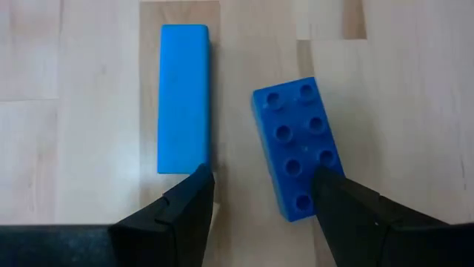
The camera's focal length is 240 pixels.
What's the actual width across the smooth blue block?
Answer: 2.5 centimetres
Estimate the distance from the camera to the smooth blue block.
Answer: 11.7 centimetres
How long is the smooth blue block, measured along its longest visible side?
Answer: 7.5 centimetres
